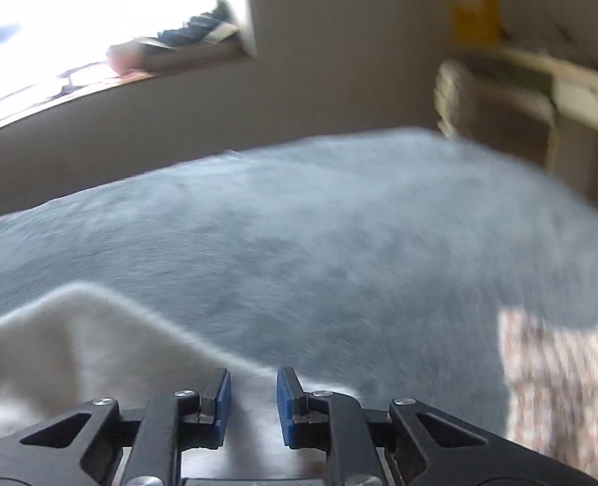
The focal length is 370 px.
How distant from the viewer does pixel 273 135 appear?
1214 mm

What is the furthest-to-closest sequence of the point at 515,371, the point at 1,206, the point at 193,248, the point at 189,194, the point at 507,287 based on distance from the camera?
the point at 1,206 → the point at 189,194 → the point at 193,248 → the point at 507,287 → the point at 515,371

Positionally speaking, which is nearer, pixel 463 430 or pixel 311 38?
pixel 463 430

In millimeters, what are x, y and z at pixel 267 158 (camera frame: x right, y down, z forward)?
(-47, -130, 565)

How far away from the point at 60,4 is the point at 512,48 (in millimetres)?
1953

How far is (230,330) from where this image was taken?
0.818 feet

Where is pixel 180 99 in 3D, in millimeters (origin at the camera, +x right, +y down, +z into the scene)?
(-366, -471, 1101)

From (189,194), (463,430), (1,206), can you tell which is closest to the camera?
(463,430)

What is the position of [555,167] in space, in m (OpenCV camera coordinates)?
(0.748, -0.239, 0.888)

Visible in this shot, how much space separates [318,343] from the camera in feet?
0.772

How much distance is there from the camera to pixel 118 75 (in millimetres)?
1336

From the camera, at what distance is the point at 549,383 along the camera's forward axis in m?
0.190

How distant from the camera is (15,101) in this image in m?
1.403

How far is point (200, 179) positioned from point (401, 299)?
1.165 feet

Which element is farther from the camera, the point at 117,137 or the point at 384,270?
the point at 117,137

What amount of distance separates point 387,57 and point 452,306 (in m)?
1.143

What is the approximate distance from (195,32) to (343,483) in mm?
1468

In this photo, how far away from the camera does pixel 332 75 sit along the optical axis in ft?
3.813

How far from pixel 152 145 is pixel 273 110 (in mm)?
410

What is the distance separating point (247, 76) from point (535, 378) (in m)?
1.155

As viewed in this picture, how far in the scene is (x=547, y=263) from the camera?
301 mm

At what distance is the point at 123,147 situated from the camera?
1.111 metres

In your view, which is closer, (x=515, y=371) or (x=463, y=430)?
(x=463, y=430)
